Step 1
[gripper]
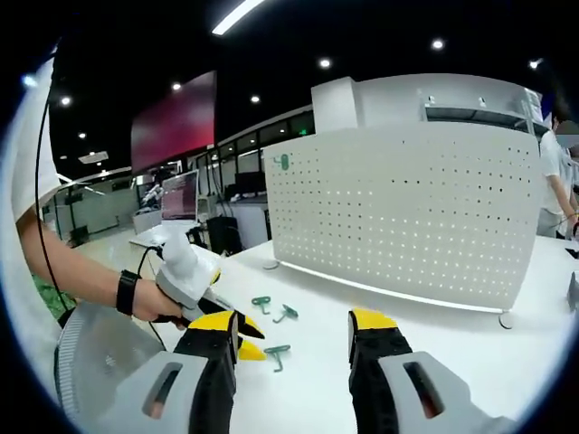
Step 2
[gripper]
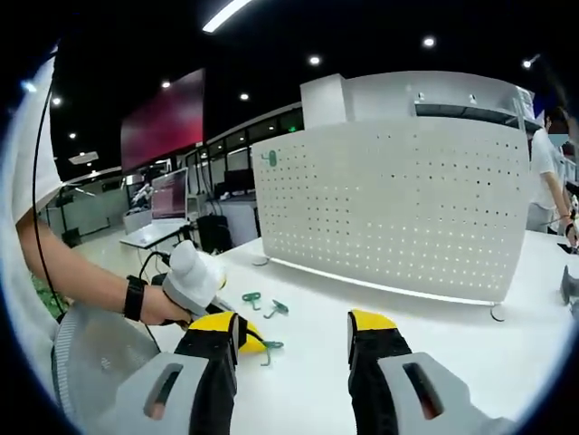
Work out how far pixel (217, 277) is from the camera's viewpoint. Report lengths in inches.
8.2
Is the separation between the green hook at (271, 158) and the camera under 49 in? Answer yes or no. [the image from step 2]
yes
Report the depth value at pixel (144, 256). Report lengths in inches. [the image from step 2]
101.3
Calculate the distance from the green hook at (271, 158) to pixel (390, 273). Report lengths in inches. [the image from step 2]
16.5
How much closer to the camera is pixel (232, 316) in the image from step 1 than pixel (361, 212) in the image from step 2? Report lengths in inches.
11.4
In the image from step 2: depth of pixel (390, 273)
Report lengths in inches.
14.7
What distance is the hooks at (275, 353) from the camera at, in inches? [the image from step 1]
10.3
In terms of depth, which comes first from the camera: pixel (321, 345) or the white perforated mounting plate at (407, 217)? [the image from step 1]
pixel (321, 345)
